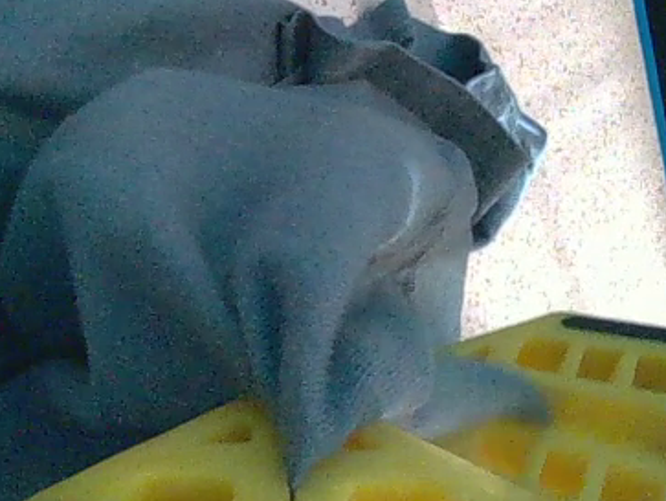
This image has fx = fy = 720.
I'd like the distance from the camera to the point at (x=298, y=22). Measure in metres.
0.25
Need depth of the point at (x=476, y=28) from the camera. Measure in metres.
0.38
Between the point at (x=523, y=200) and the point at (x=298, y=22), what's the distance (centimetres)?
21
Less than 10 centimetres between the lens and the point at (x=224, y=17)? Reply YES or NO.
NO
